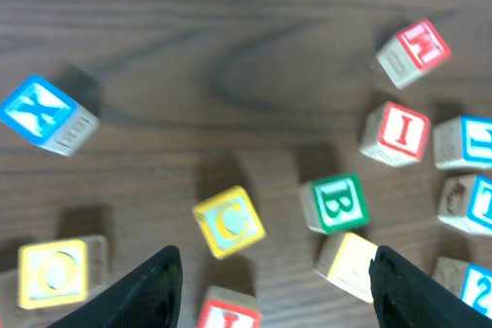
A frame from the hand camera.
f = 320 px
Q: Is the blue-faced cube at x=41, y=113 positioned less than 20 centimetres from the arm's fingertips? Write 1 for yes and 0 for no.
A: 1
